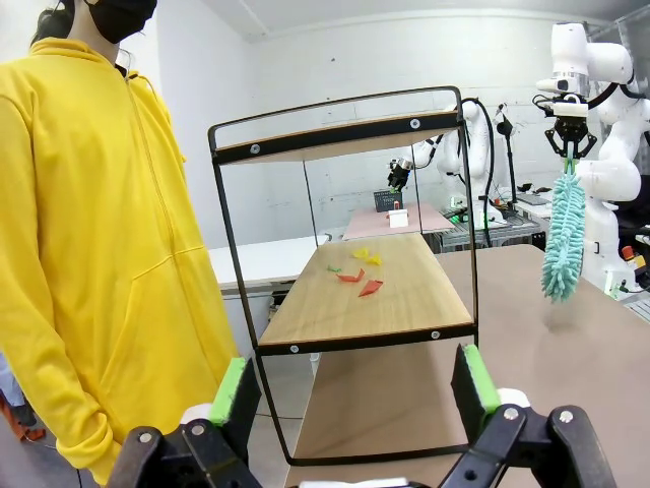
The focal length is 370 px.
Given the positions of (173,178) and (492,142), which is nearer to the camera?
(173,178)

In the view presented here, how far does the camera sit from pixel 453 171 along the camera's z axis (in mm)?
2596

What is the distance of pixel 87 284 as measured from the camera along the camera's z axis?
0.383 meters

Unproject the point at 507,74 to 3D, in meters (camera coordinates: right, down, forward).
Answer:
(1.949, -1.869, 3.300)

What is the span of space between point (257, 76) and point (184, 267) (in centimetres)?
346.8

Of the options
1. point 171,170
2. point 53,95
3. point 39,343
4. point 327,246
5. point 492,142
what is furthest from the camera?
point 492,142

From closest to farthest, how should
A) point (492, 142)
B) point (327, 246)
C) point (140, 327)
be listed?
point (140, 327) → point (327, 246) → point (492, 142)

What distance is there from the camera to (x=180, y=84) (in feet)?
6.449

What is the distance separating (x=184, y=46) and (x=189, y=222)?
2037mm

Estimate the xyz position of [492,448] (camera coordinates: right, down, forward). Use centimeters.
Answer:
(4.1, 4.9, 7.5)

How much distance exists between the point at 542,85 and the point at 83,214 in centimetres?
85.8

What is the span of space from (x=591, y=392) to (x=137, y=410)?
60.4 centimetres

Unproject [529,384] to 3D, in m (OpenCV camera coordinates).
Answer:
(0.277, 0.183, 0.423)

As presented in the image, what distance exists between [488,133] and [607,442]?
6.037 feet

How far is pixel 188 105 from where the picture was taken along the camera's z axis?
2072mm

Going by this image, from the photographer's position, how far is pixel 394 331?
313 mm

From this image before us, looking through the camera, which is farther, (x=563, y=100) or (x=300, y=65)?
(x=300, y=65)

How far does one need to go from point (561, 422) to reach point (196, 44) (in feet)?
9.061

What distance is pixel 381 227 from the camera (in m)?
2.095

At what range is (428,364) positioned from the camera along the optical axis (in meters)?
0.531

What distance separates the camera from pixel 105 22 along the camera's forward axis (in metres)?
0.413

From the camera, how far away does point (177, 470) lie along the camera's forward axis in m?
0.088

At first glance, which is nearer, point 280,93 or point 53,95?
point 53,95
